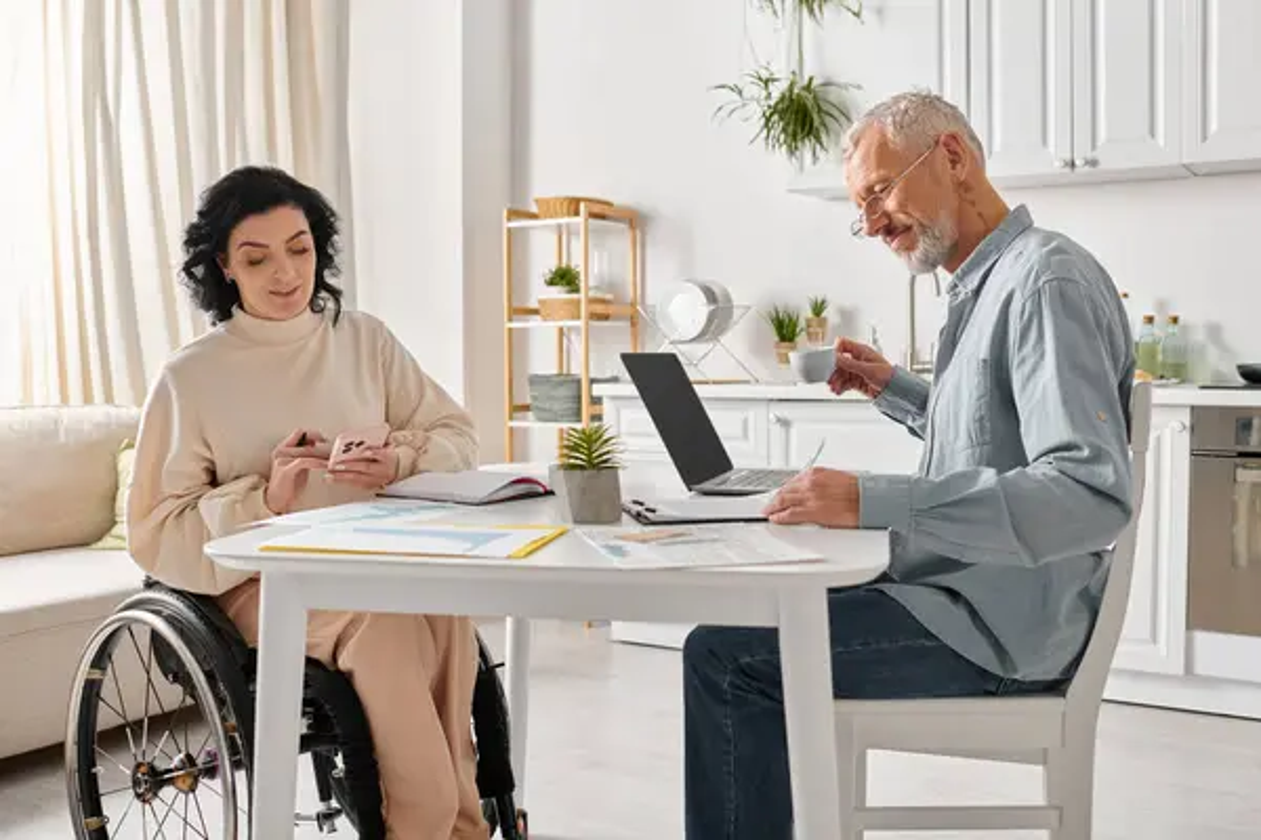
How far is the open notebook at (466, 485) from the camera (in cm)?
197.3
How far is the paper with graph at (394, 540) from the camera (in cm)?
154.4
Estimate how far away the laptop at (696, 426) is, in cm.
209.2
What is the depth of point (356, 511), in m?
1.803
